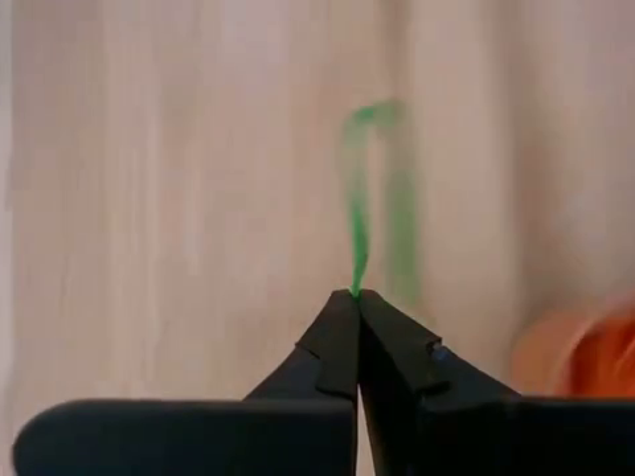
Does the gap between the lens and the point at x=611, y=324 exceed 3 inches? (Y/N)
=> Y.
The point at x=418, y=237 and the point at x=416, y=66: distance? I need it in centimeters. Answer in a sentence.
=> A string stretched from the point at x=418, y=237 to the point at x=416, y=66 would measure 7.9 centimeters.
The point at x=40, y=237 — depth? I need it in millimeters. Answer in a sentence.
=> The depth of the point at x=40, y=237 is 197 millimeters.
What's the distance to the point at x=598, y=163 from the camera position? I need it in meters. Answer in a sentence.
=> The z-distance from the camera to the point at x=598, y=163 is 0.190 meters.
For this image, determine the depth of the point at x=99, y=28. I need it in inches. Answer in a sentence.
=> From the viewpoint of this photo, the point at x=99, y=28 is 8.1 inches away.
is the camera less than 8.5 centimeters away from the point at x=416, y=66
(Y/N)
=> N.
